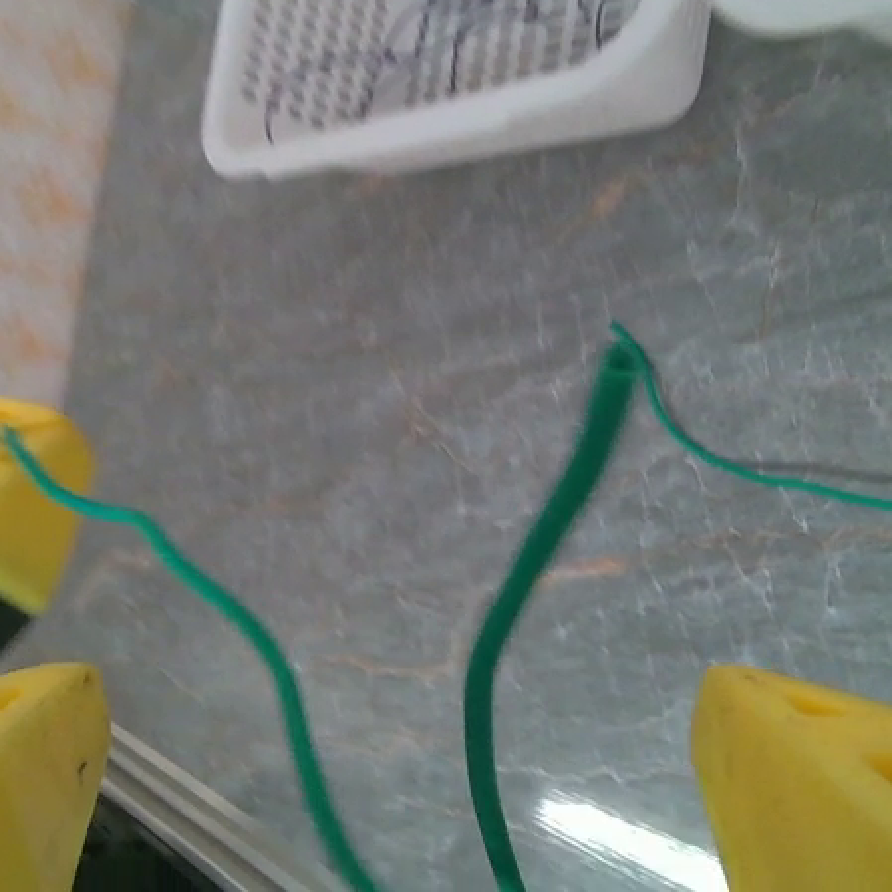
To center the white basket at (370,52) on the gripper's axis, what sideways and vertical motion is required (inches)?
Move 0.6 inches left and 2.4 inches up.
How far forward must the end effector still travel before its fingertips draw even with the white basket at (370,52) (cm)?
Roughly 43.5 centimeters.
